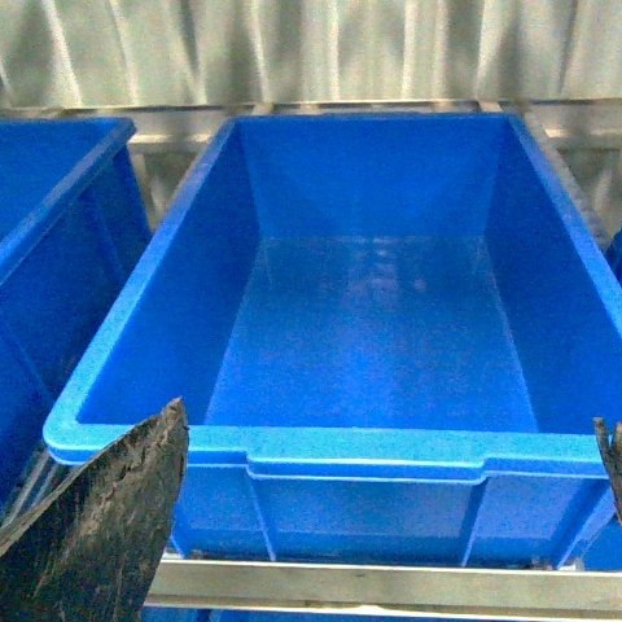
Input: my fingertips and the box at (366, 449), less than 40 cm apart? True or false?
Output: True.
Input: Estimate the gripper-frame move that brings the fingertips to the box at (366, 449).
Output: Left: 0.2 cm; down: 12.0 cm; forward: 11.8 cm.
